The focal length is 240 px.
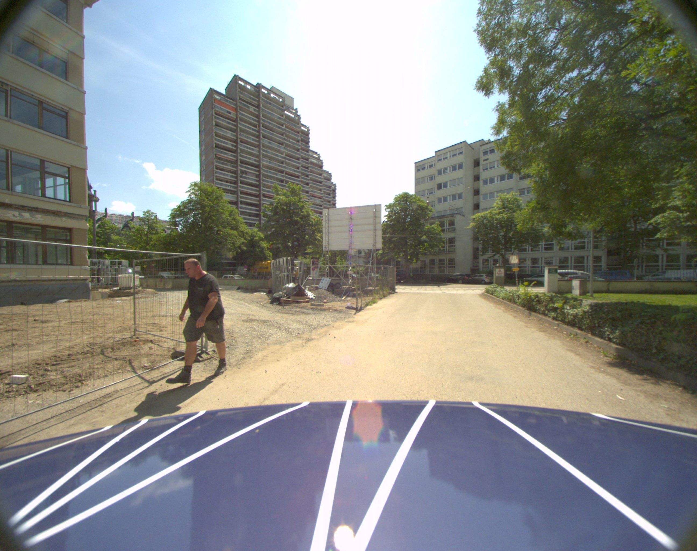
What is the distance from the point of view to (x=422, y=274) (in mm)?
45815

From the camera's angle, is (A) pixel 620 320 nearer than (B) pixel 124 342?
Yes

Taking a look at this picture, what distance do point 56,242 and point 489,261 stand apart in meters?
53.9

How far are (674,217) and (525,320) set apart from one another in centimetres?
2023

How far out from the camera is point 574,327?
578 cm

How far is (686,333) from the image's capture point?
3.16 metres

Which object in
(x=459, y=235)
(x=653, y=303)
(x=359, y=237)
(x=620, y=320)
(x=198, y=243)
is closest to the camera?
(x=620, y=320)

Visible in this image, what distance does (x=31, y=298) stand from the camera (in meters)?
14.8

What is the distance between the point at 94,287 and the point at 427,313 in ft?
84.4

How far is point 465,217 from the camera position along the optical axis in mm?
44757

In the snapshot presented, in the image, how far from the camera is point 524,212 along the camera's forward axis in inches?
343

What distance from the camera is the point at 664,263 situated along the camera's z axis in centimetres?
4065

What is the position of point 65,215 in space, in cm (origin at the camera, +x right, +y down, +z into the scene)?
(-1886, -415, 1624)

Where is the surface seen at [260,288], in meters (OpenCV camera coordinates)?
(-8.54, 0.99, 23.35)

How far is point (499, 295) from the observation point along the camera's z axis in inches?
516

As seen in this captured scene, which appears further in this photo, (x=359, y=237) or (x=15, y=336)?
(x=359, y=237)

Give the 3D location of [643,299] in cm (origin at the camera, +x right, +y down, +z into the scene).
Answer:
(1454, 105, 1213)

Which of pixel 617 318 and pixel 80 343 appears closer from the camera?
pixel 617 318

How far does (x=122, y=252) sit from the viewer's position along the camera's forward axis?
31422mm

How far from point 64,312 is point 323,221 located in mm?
15563

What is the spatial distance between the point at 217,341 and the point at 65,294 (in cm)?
2108

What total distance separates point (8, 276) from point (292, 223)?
18363 mm

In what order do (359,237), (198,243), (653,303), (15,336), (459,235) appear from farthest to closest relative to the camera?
(459,235), (198,243), (359,237), (653,303), (15,336)
